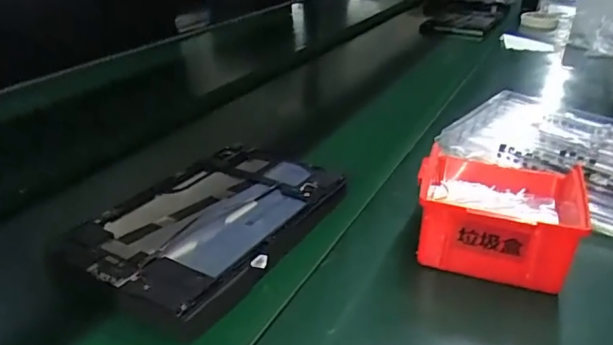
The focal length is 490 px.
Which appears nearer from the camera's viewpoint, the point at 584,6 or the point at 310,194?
the point at 310,194

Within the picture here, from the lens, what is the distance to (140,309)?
345 mm

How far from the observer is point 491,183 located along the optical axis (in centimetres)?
47.5

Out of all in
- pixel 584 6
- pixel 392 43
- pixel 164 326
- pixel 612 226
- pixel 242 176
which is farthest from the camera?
pixel 392 43

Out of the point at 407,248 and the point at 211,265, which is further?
the point at 407,248

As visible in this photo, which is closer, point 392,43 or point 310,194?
point 310,194

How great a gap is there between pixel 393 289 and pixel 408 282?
0.018 meters

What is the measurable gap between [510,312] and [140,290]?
0.278m

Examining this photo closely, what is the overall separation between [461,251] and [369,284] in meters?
0.078

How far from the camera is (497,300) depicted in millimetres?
382

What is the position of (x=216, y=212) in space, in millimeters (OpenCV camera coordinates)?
(-83, 37, 452)

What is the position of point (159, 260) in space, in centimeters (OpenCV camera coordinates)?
(-11.4, 6.9, 38.3)

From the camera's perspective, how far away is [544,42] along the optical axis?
1.060m

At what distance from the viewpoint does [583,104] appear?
86.1 cm

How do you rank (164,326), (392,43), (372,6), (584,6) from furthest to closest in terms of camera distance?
(372,6) → (392,43) → (584,6) → (164,326)

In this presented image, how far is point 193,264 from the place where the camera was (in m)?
0.382

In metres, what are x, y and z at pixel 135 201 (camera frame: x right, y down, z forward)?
(-0.162, 0.028, 0.466)

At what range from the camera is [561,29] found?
1115 millimetres

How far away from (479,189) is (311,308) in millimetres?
216

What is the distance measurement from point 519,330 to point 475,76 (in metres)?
0.667

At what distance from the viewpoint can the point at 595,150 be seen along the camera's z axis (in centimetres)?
55.7

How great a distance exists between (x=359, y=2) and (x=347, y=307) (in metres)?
1.343

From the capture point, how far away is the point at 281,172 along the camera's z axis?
51.5 centimetres
